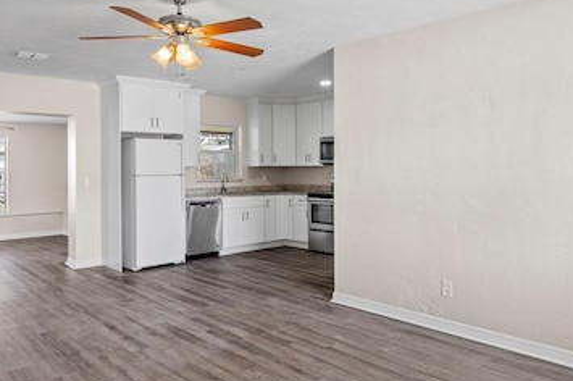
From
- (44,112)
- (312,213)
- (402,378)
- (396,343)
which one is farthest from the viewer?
(312,213)

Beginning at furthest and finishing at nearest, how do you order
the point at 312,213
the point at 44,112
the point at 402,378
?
the point at 312,213 → the point at 44,112 → the point at 402,378

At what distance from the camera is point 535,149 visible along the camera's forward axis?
11.6 feet

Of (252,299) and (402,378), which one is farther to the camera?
(252,299)

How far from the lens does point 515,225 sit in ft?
12.0

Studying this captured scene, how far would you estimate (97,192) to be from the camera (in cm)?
669

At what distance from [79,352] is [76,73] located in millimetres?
3558

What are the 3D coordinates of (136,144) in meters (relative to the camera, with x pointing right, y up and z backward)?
(-1.88, 0.58, -6.24)

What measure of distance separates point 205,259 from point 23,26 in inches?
161

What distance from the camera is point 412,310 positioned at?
14.2 feet

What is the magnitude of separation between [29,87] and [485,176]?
5.23m

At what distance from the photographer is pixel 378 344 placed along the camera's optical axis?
381 centimetres

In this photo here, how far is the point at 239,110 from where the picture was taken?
8.42 meters

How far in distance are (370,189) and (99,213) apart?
3900mm

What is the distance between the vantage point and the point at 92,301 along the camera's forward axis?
4999 mm

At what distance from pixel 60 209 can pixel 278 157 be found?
4.58m

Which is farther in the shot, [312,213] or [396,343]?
[312,213]

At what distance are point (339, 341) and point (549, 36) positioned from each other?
8.53 ft

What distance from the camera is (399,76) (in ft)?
14.1

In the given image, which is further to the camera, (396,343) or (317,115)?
(317,115)

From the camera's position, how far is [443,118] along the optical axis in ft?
13.2

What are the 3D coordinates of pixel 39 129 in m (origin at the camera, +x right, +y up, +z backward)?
(-4.71, 1.16, -9.44)

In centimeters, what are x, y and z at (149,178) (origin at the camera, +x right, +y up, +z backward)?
(-175, 17, -640)
